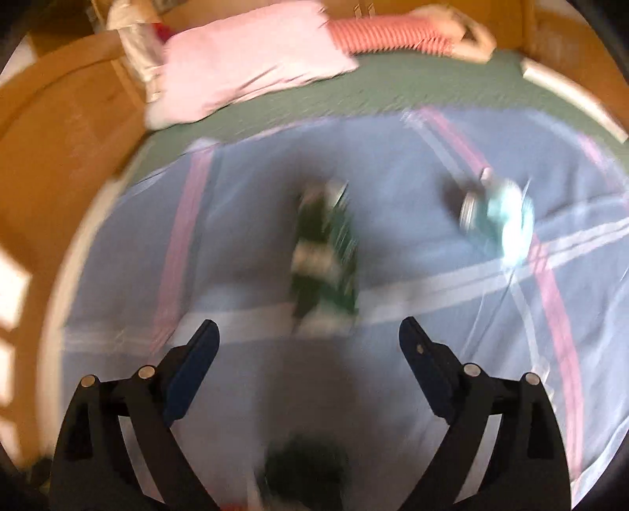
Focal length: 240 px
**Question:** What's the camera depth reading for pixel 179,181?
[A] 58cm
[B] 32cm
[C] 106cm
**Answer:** [B] 32cm

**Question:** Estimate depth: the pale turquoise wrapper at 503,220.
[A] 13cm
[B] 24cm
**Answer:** [A] 13cm

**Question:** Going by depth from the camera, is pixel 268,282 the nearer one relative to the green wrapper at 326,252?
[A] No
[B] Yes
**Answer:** [A] No

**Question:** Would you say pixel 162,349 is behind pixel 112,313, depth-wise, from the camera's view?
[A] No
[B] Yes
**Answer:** [A] No

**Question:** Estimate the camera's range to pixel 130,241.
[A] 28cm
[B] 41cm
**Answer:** [A] 28cm

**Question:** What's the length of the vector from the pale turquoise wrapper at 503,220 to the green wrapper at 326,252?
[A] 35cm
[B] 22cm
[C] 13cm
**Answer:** [C] 13cm

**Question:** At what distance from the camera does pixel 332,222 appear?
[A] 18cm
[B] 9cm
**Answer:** [A] 18cm

